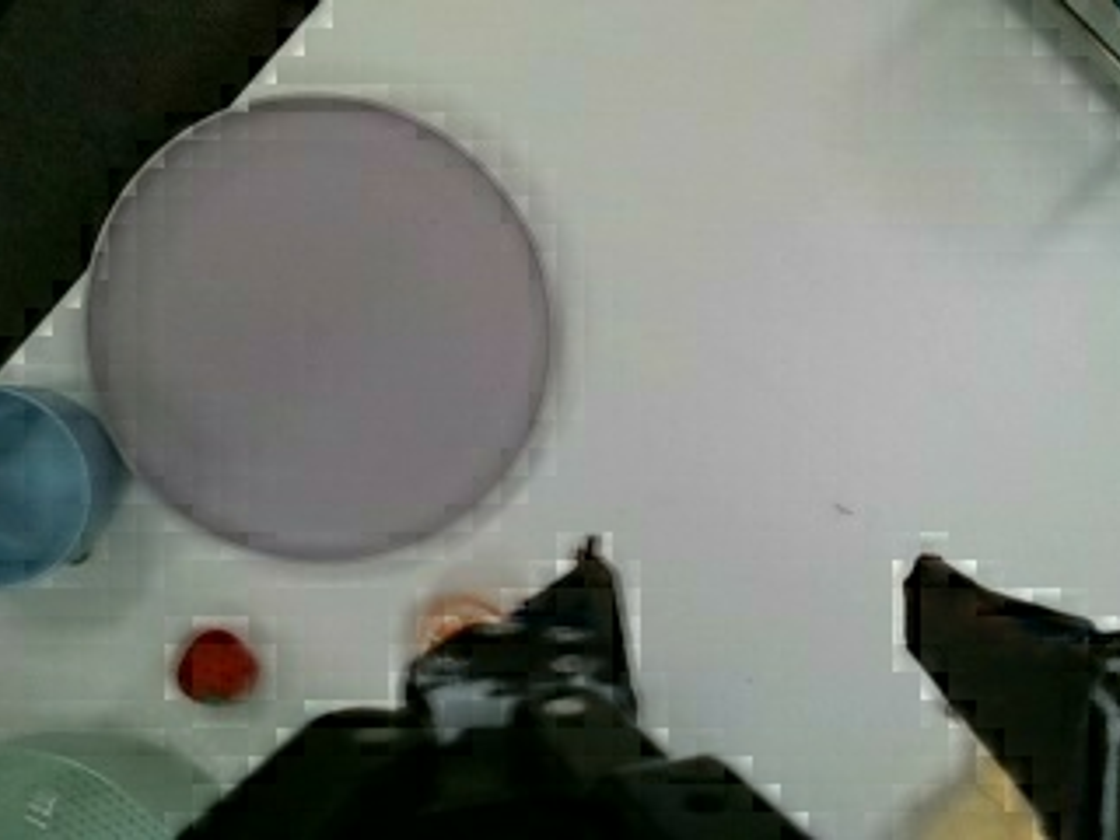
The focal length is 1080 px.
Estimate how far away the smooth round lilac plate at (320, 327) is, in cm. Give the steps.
Real span ~ 23.0 cm
Opposite edges: (308, 100), (333, 558)
Span in pixels = sqrt((333 - 308)**2 + (558 - 100)**2) = 459 px
Depth = focal length * real span / span in pixels = 1080 * 23.0 / 459 = 54.1 cm
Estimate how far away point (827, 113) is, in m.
0.557
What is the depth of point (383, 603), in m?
0.545
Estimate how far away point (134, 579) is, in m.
0.542
